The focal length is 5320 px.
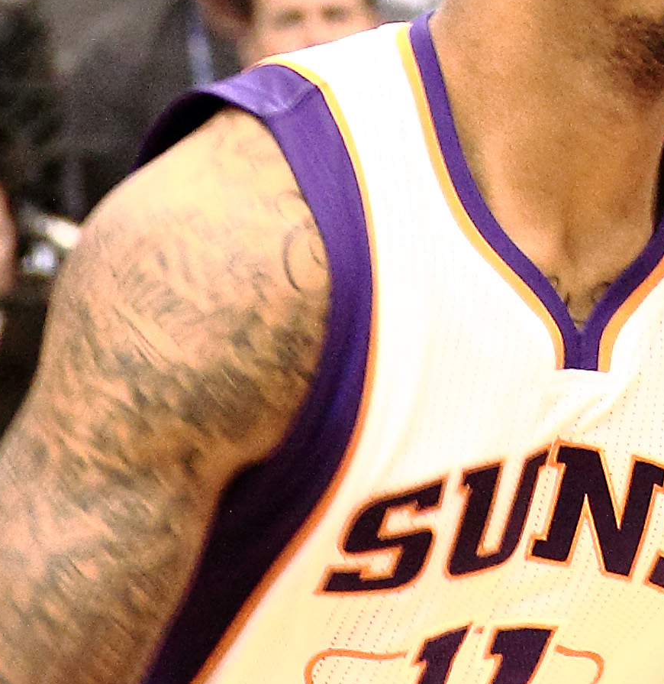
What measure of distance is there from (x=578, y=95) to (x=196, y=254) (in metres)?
0.48

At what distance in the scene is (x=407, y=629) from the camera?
4.63m

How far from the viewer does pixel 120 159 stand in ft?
40.6

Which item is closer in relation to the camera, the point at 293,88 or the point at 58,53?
the point at 293,88

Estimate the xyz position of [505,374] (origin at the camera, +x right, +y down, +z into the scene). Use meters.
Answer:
(0.15, 0.03, 4.55)

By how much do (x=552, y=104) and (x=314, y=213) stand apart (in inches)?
13.2

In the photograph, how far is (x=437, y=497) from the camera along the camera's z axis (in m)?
4.53

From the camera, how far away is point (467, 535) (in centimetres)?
457

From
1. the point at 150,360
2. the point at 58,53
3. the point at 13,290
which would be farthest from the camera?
the point at 58,53

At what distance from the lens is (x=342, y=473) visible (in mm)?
4457

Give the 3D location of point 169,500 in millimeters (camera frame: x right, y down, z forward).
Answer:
(-130, 127, 4277)

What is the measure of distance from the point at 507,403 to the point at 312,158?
29 cm

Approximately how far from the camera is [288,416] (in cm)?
438

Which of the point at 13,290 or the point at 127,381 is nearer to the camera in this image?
the point at 127,381

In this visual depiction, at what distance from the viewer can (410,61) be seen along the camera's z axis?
4.73m

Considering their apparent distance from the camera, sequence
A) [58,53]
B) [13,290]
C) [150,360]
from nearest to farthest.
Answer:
[150,360], [13,290], [58,53]

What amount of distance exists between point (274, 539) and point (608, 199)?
48cm

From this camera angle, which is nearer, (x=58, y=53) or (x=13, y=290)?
(x=13, y=290)

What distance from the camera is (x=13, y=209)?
10.7m

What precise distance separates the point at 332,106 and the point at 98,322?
41 centimetres

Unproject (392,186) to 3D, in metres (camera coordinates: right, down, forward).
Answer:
(0.05, -0.13, 4.50)

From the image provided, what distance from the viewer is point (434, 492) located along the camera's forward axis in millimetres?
4521

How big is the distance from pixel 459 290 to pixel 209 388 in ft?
1.20
